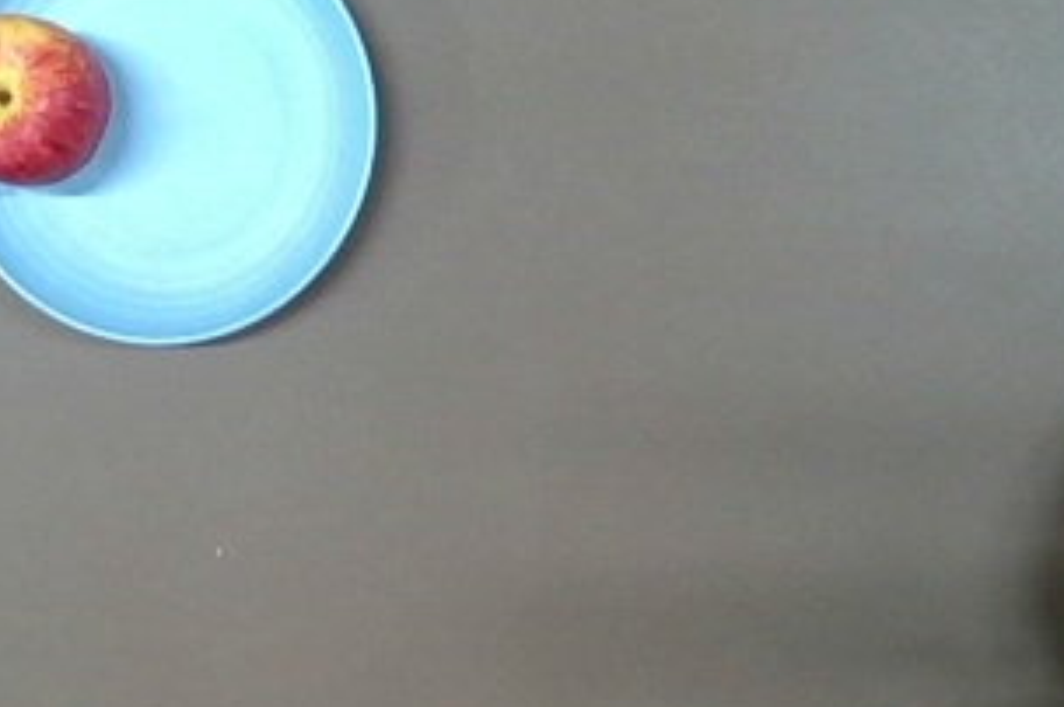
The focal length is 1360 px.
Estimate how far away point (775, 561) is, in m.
0.651
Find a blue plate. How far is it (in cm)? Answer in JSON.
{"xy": [225, 190], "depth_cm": 63.1}
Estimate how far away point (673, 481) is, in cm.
64.8
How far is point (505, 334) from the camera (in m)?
0.642
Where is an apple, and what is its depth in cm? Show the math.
Location: (22, 89)
Edge pixels: (22, 15), (22, 183)
Apparent size = 183 − 15 = 168 px
Real size ≈ 7.0 cm
Depth = focal length × real size / apparent size = 1360 × 7.0 / 168 = 56.7 cm
